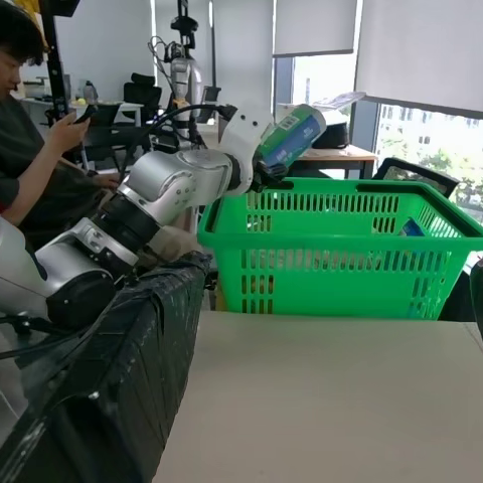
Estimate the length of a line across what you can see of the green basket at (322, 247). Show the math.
Physical size: about 33.1 cm
Edges: (202, 243), (470, 252)
Size in pixels = sqrt((470 - 202)^2 + (252 - 243)^2) = 268 px
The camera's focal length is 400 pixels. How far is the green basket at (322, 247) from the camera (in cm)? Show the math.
Distance from the camera = focal length * physical size / size in pixels = 400 * 33.1 / 268 = 49.4 cm
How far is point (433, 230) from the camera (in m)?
0.632
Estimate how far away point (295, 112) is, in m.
0.567
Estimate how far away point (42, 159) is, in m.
0.949
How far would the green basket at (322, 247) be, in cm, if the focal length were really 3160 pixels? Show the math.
Distance from the camera = focal length * physical size / size in pixels = 3160 * 33.1 / 268 = 390.3 cm
